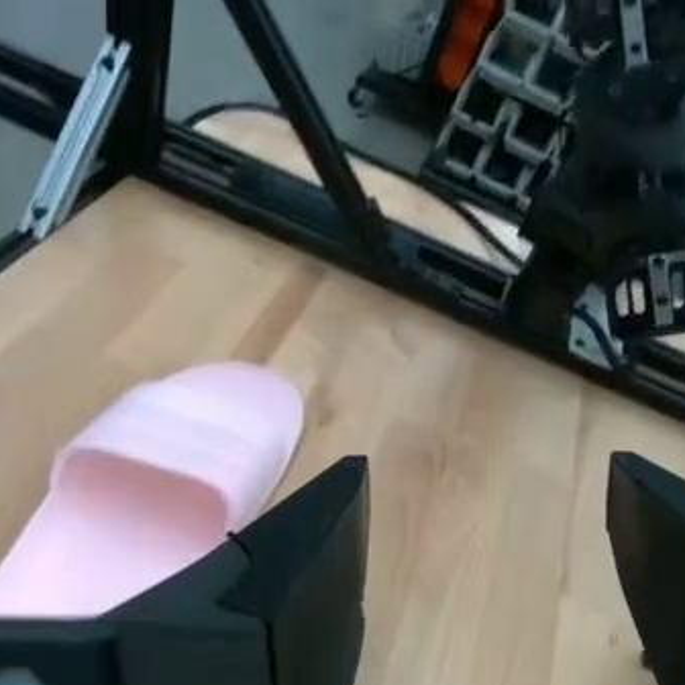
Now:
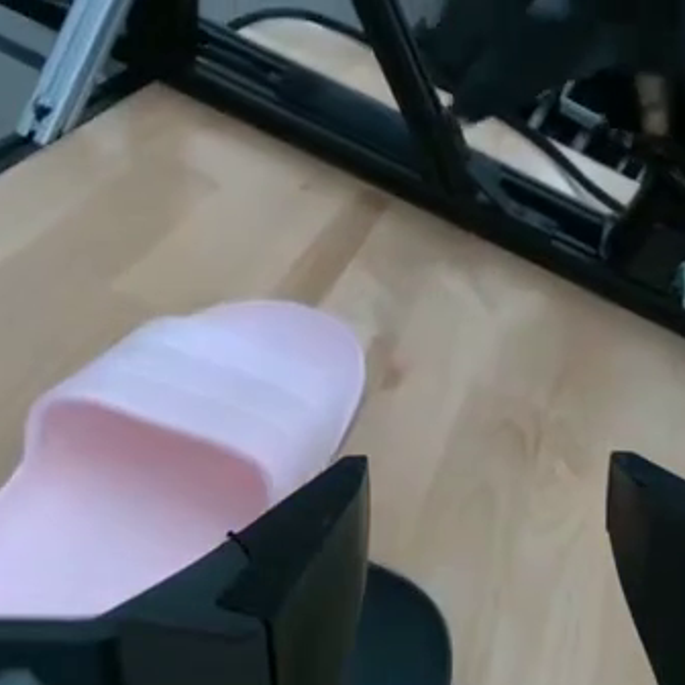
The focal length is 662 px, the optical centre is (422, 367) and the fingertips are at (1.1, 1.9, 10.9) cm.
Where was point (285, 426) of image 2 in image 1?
[243, 462]
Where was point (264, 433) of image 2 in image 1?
[226, 468]
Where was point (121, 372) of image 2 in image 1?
[119, 425]
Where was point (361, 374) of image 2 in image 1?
[301, 416]
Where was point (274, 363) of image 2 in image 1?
[232, 415]
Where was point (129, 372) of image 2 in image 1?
[125, 424]
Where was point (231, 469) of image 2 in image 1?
[201, 499]
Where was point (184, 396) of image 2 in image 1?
[166, 443]
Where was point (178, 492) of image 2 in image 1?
[163, 515]
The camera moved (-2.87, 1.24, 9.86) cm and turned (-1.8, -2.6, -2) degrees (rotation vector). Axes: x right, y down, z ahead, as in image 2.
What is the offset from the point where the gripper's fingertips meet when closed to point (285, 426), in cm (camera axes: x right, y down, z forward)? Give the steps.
In image 1: (243, 462)
Lens distortion: small, but the parallax is too slight for a reliable depth
Depth ≈ 24.2 cm
Right of the camera = (x - centre x) × depth / focal length = (285 - 422) × 24.2 / 662 = -5.0 cm
Down from the camera = (y - centre y) × depth / focal length = (426 - 367) × 24.2 / 662 = 2.2 cm
Offset = (right, down, depth) - fingertips = (-5.0, 2.2, 24.2) - (1.1, 1.9, 10.9) = (-6.1, 0.3, 13.3) cm
Would closing now pinch that exact spot? no
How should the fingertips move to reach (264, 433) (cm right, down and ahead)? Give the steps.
In image 1: (226, 468)
Lens distortion: small
Without the rotation = (226, 468) rotated by (1.8, 2.6, 2) degrees = (256, 439)
Shift in x = 256 - 264 = -8 px, too small to triangulate
Depth ≈ 23.2 cm
Right of the camera = (x - centre x) × depth / focal length = (264 - 422) × 23.2 / 662 = -5.5 cm
Down from the camera = (y - centre y) × depth / focal length = (433 - 367) × 23.2 / 662 = 2.3 cm
Offset = (right, down, depth) - fingertips = (-5.5, 2.3, 23.2) - (1.1, 1.9, 10.9) = (-6.6, 0.4, 12.3) cm
Would closing now pinch that exact spot? no
